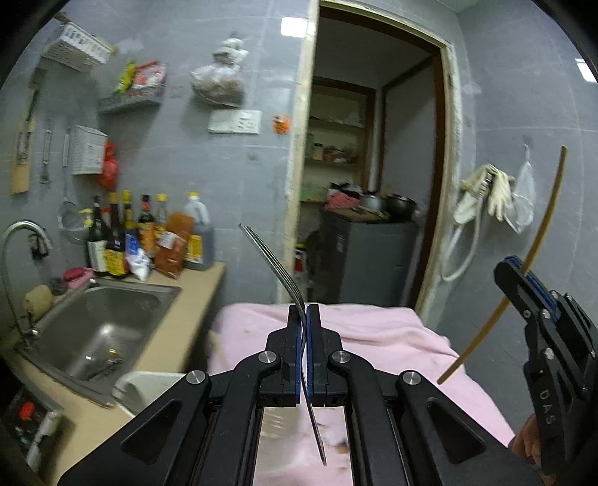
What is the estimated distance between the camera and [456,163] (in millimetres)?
813

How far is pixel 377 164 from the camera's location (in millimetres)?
1890

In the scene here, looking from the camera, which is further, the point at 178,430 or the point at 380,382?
the point at 380,382

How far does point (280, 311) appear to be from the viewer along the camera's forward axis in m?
0.494

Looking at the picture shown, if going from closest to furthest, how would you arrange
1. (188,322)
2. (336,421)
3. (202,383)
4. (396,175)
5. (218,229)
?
(202,383) < (336,421) < (188,322) < (218,229) < (396,175)

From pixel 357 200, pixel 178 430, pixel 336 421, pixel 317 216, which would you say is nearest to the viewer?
pixel 178 430

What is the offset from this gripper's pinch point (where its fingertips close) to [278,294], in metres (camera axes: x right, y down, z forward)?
(-0.085, 0.132, 0.758)

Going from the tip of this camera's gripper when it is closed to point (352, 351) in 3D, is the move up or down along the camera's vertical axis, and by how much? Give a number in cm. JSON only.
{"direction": "down", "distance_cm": 15.9}

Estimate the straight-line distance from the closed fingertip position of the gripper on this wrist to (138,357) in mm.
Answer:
377

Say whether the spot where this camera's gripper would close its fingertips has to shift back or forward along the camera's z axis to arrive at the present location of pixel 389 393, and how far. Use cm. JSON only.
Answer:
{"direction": "back", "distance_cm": 6.7}

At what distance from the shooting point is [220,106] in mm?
633

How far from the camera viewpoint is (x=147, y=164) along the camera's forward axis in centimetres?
65.6

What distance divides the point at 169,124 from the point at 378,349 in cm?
92.5

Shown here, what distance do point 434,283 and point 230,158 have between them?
103.8 cm

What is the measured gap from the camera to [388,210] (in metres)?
1.384

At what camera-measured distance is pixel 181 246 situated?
63.7 cm

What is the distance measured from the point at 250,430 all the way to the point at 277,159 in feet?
2.556

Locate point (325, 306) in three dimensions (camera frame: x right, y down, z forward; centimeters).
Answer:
(6.1, 13.0, 54.1)

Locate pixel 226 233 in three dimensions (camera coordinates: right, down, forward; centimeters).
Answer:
(-26.0, -6.8, 78.0)

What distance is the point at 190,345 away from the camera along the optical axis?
38.1cm

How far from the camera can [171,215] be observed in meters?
0.687

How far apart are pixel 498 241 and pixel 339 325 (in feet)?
2.621

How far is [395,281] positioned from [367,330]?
106.0 cm

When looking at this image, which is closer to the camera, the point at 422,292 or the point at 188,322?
the point at 188,322

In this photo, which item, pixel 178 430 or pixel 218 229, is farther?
pixel 218 229

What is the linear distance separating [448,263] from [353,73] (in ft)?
6.114

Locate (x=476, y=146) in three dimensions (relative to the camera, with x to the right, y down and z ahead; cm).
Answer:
(84.0, -50.3, 76.4)
